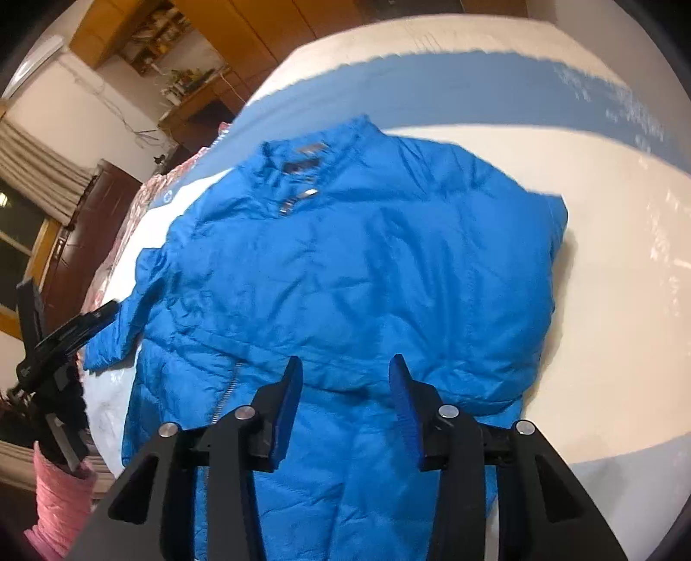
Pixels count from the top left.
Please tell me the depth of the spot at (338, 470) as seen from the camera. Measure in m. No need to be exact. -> I'd estimate 0.15 m.
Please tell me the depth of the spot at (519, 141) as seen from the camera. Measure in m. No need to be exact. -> I'd estimate 0.20 m.
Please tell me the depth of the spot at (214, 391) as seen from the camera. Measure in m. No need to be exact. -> I'd estimate 0.21 m.
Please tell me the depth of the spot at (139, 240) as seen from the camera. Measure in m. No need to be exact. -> I'd estimate 0.49 m.
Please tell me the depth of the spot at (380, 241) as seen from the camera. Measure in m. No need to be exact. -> I'd estimate 0.20 m.
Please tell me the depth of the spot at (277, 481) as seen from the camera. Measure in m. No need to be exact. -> I'd estimate 0.15 m.
